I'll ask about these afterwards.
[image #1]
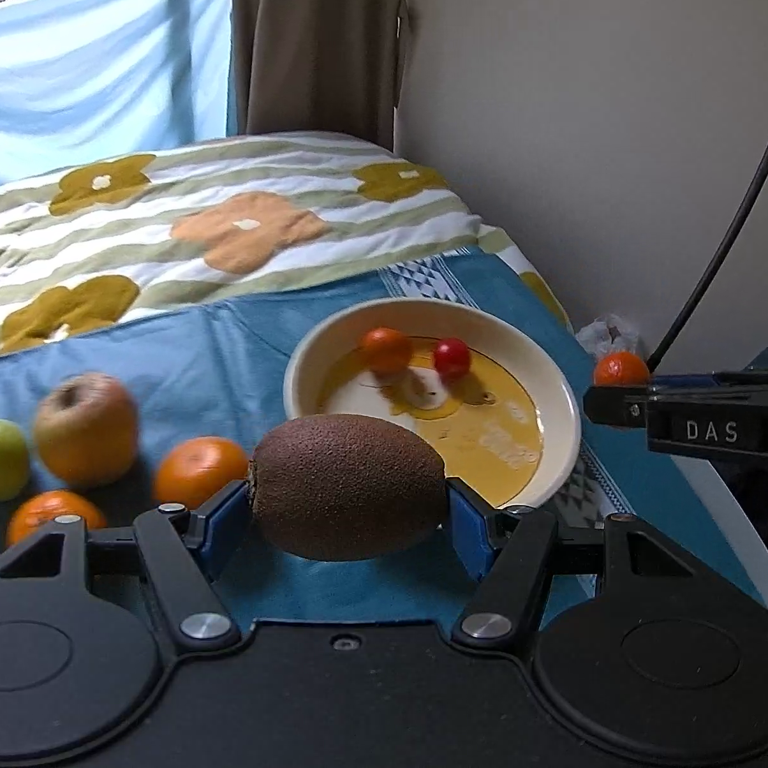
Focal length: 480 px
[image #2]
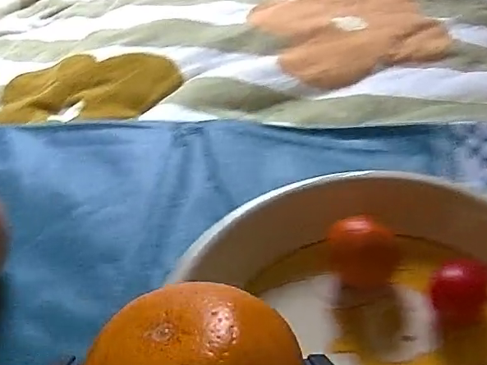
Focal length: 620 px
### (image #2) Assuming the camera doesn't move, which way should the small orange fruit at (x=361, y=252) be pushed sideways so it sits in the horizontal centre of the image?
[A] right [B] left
B

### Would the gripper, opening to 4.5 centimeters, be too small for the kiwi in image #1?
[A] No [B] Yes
B

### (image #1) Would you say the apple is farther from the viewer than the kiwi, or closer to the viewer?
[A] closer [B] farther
B

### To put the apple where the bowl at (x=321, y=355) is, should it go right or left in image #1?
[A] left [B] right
B

